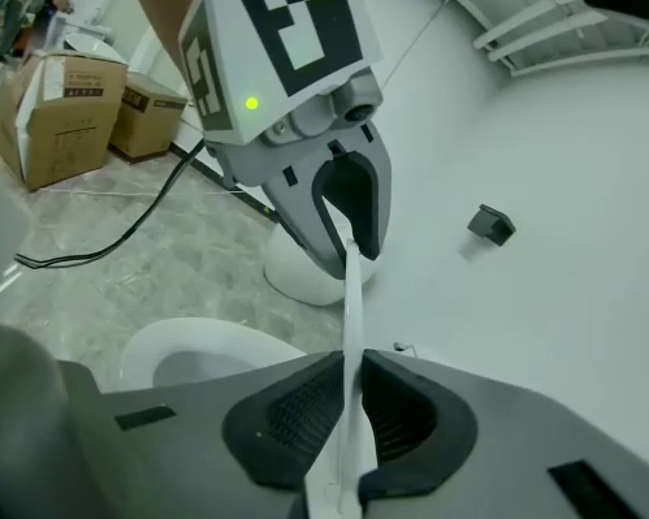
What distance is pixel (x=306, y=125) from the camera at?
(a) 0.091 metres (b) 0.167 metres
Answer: a
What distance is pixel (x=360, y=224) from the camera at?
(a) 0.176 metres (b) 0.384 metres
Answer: a
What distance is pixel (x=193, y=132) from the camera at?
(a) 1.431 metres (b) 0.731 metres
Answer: a
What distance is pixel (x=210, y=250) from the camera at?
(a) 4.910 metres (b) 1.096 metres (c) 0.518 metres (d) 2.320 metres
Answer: b
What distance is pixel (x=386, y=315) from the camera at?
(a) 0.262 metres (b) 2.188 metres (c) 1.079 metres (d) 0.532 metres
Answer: c
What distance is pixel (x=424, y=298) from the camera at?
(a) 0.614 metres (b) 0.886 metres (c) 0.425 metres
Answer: b
